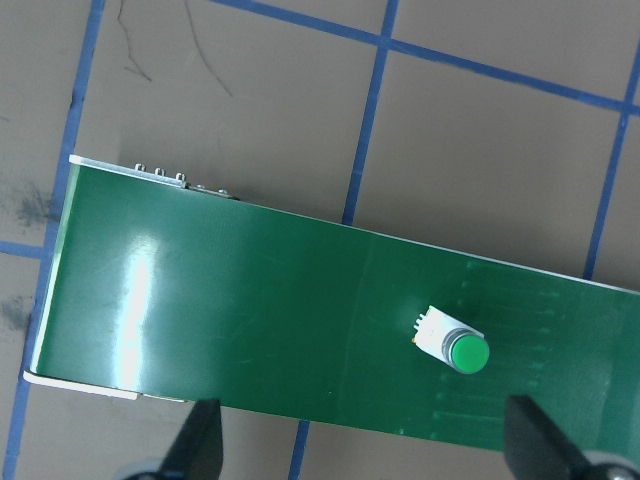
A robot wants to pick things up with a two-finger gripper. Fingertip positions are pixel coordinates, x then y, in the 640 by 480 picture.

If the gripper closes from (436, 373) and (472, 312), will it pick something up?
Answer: Yes

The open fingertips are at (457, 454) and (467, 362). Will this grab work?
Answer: No

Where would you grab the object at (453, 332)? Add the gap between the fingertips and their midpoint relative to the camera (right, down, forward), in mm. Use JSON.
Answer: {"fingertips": [[444, 382], [453, 299]], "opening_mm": 57, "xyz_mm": [85, 72, 319]}

